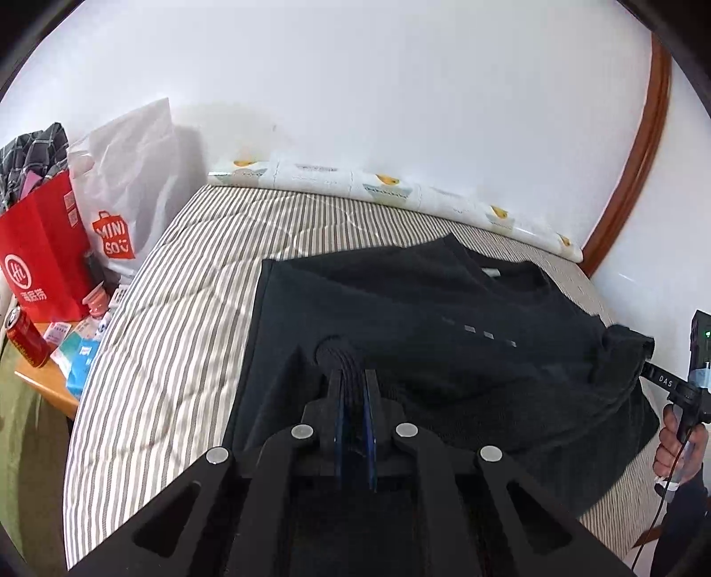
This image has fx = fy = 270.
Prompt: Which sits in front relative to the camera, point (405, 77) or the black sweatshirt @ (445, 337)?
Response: the black sweatshirt @ (445, 337)

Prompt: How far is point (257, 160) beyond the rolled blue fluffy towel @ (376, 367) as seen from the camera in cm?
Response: not in frame

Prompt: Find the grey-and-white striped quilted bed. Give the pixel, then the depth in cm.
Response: (178, 337), 19.9 centimeters

